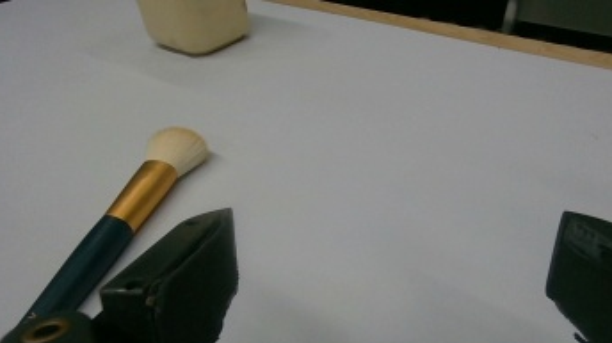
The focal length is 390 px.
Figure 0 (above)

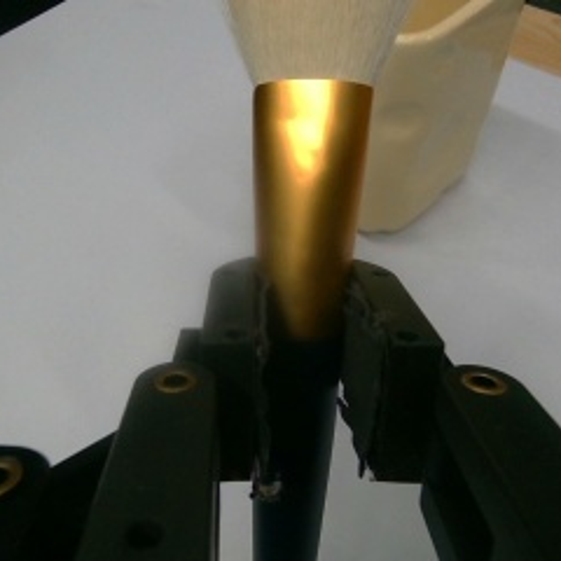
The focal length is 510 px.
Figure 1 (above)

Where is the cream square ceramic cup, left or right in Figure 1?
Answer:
right
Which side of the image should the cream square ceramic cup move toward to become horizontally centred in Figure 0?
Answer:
right
